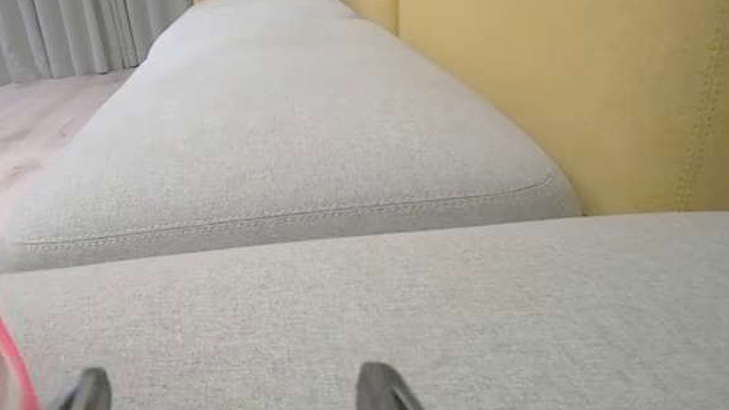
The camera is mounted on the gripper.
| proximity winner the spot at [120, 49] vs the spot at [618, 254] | The spot at [618, 254]. |
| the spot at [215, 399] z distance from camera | 22.8 centimeters. |
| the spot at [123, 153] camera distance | 64.3 centimeters. |
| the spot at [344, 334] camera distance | 27.5 centimeters. |
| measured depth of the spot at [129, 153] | 64.0 centimeters. |
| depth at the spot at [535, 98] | 77.0 centimeters. |
